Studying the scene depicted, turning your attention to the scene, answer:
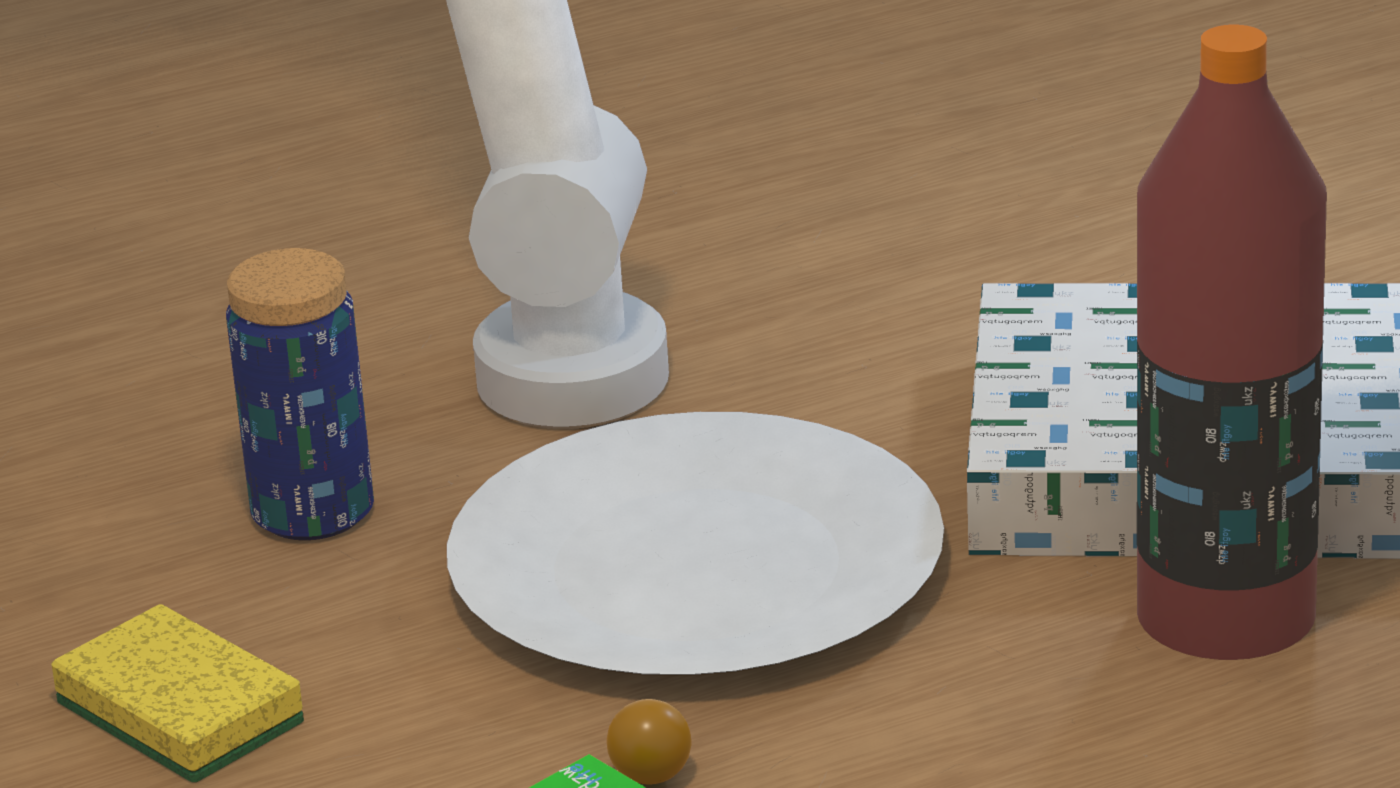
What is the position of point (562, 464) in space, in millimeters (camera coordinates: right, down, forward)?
(-72, 37, 2158)

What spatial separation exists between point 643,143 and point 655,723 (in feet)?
2.253

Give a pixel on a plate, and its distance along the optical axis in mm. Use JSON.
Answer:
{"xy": [695, 542], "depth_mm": 2106}

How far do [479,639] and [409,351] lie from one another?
0.999 ft

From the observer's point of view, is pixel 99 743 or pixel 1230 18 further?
pixel 1230 18

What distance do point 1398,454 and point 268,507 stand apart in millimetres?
578

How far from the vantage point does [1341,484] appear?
2.046 meters

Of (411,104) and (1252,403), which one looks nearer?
(1252,403)

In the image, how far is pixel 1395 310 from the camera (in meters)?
2.184

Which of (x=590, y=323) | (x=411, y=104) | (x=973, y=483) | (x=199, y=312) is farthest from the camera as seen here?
(x=411, y=104)

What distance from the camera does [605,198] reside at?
216.3cm

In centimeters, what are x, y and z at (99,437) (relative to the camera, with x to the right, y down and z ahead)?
(-32.7, 2.4, 224.1)

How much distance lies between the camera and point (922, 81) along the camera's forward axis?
2.577 meters

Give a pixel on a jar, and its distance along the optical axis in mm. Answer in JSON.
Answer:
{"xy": [299, 394], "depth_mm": 2086}

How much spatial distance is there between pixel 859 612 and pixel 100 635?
1.225 ft

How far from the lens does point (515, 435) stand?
221.9cm

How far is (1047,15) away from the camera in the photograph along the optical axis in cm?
265.3

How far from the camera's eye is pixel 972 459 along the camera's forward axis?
2073 mm

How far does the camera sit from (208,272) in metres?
2.403
